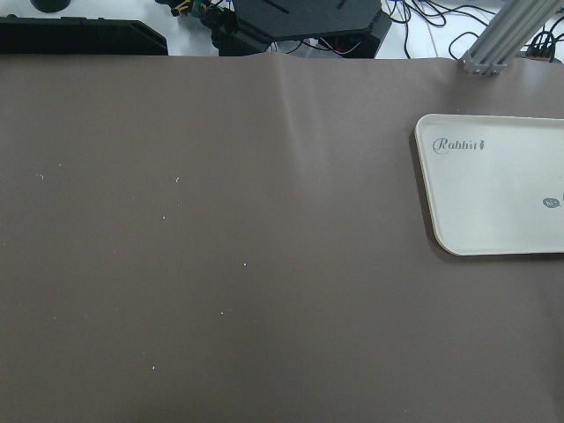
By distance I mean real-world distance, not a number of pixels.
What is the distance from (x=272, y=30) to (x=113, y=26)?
229mm

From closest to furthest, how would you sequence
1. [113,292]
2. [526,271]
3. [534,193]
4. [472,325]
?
[113,292] → [472,325] → [526,271] → [534,193]

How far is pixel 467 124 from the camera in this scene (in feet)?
2.093

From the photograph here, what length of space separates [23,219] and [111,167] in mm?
119

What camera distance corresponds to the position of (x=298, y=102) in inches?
23.99

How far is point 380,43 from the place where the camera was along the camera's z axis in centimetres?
69.8

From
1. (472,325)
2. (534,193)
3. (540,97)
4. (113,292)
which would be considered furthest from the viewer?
(540,97)

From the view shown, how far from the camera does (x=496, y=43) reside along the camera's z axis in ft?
2.023

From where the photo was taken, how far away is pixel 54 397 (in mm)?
431

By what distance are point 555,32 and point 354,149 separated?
63.6 cm

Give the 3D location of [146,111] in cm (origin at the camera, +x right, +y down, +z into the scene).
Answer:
(-18.8, -14.2, 56.7)

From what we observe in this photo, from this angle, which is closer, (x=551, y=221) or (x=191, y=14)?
(x=551, y=221)

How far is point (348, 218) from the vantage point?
0.554m

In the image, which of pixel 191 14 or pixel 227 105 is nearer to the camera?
pixel 227 105

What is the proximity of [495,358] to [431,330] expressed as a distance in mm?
89

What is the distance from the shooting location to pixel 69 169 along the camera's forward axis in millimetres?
521

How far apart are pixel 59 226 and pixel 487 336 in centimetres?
55.2

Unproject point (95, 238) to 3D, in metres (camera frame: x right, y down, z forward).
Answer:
(-0.226, 0.030, 0.496)

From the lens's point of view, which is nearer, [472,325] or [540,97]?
[472,325]

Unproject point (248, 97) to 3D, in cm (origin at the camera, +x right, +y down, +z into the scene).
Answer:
(-5.0, -17.1, 60.0)

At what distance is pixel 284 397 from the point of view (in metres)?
0.464

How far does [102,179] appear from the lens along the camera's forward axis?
52.4 cm

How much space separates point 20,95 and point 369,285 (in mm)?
527
